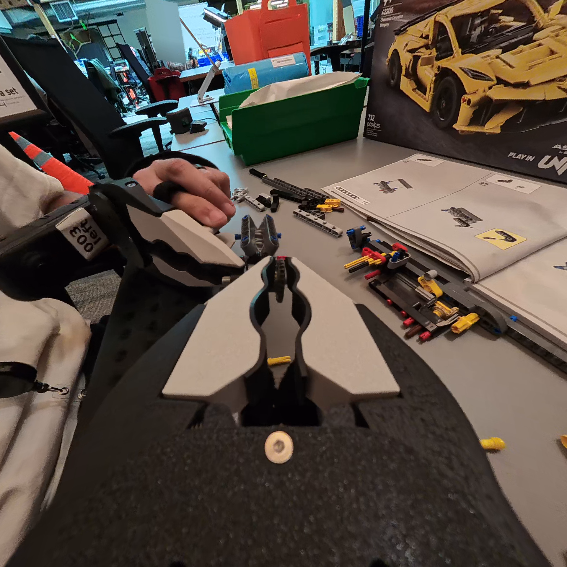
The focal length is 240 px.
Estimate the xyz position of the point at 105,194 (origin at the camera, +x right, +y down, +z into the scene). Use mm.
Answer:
(-138, -69, 184)

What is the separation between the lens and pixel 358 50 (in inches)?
96.24

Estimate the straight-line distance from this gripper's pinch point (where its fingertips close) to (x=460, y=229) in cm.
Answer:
22.0

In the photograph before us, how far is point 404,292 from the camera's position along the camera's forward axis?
21.9cm

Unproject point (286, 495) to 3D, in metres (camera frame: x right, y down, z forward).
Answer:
(0.001, 0.038, 0.043)

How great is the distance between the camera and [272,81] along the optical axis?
103.5 centimetres

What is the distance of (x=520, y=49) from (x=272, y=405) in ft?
1.61

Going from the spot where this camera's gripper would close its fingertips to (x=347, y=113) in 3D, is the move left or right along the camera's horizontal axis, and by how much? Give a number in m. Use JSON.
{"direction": "right", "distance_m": 0.133}

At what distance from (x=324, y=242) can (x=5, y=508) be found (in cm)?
33.1

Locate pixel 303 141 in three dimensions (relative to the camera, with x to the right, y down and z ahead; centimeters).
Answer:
(4.2, -30.2, 50.6)

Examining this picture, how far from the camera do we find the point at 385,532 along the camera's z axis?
3.9 cm

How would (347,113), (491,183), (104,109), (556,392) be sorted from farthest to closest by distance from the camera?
(104,109)
(347,113)
(491,183)
(556,392)

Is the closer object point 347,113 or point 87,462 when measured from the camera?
point 87,462

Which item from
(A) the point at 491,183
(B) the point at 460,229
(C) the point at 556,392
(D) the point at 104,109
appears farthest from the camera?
(D) the point at 104,109

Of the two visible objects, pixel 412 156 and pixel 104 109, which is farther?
pixel 104 109

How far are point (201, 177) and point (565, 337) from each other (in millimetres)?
291

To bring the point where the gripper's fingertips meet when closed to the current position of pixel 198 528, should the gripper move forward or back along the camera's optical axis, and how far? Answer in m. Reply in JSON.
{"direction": "back", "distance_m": 0.113}

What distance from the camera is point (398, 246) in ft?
0.77

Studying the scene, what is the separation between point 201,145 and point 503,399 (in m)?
0.79

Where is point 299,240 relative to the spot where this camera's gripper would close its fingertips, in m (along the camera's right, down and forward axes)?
(0.022, -0.040, 0.152)

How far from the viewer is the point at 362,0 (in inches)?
154.96

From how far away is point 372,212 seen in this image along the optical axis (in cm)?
31.2

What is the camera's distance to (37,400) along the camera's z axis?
7.73 inches

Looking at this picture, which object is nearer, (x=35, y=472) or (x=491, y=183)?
(x=35, y=472)

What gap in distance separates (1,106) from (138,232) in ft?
2.06

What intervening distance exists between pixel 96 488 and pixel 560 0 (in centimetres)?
51.8

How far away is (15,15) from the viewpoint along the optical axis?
424.7 cm
